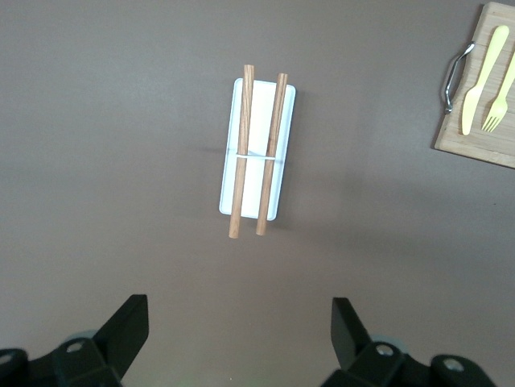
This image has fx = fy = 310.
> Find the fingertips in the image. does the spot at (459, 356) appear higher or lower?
lower
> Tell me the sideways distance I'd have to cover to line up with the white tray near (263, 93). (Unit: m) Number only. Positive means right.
0.015
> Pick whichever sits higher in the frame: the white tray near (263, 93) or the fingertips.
the white tray near (263, 93)
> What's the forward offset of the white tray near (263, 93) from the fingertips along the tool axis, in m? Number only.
0.374
